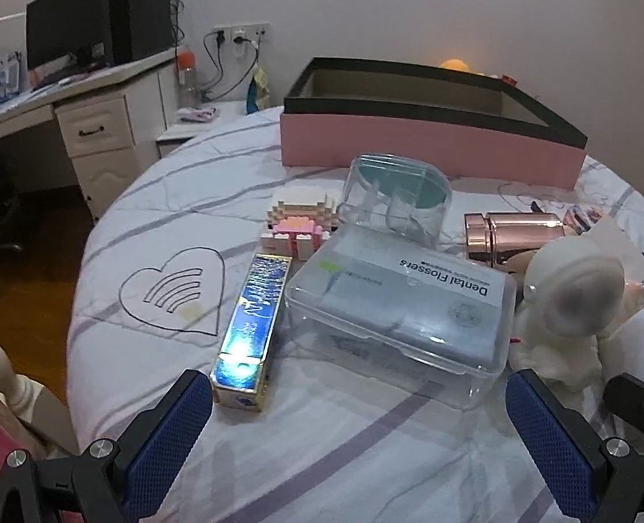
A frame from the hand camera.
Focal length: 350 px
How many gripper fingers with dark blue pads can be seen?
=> Two fingers
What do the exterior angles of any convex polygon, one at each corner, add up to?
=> They always add up to 360 degrees.
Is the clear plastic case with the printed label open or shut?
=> Shut
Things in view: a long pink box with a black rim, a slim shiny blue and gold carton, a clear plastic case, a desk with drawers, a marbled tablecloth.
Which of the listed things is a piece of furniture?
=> Desk
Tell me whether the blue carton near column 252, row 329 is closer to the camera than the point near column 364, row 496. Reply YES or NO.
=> NO.
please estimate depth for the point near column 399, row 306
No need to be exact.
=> About 13 centimetres.
